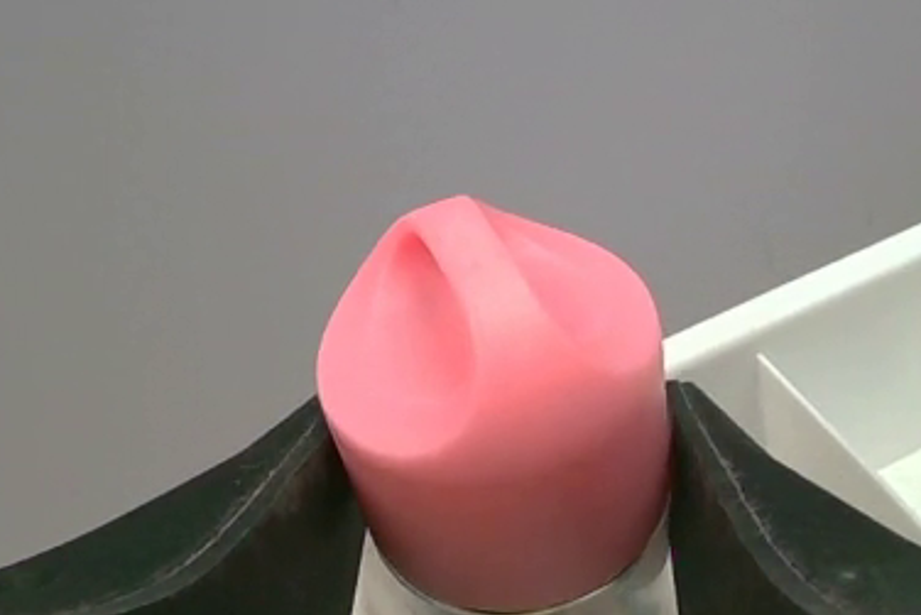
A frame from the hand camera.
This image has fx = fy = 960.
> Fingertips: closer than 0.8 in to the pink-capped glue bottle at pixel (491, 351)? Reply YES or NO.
NO.
